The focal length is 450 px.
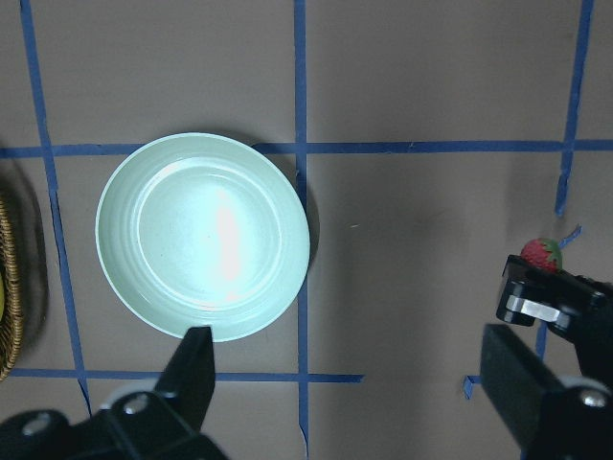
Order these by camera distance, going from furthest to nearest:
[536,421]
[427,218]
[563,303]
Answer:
[427,218], [563,303], [536,421]

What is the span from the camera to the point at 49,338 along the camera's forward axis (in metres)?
0.47

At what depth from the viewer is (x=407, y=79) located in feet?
1.27

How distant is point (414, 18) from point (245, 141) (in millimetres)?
178

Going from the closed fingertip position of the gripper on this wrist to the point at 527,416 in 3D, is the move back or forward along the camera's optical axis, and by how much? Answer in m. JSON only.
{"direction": "back", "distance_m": 0.045}

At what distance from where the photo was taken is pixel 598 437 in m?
0.09

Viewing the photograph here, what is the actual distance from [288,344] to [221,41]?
29.3cm

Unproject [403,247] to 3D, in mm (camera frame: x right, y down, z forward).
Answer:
(85, 18, 426)

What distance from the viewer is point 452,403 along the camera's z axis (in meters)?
0.47

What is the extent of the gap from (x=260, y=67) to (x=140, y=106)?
0.375ft

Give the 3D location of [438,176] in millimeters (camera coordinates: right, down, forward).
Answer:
(113, -47, 408)

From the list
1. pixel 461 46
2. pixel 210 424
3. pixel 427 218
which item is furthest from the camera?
pixel 210 424

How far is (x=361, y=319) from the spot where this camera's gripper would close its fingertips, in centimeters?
29.4

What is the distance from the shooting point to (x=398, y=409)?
0.47 meters

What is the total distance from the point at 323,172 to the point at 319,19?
129 mm

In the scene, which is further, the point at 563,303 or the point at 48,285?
the point at 48,285

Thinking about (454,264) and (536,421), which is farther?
(454,264)

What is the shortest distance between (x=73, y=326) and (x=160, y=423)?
432mm

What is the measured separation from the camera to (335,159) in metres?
0.41

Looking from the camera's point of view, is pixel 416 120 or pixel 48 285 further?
pixel 48 285

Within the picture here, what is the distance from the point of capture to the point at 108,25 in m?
0.39

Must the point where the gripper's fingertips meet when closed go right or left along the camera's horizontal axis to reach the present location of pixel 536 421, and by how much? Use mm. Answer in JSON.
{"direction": "right", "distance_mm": 42}

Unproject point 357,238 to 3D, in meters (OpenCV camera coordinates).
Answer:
(0.041, 0.009, 0.425)

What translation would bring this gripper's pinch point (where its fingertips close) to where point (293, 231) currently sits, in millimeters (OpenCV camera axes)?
(-30, -36, 252)

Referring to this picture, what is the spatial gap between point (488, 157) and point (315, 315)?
0.22 m

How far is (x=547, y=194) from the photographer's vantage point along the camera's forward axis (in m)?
0.41

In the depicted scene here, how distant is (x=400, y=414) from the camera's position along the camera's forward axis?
0.47 m
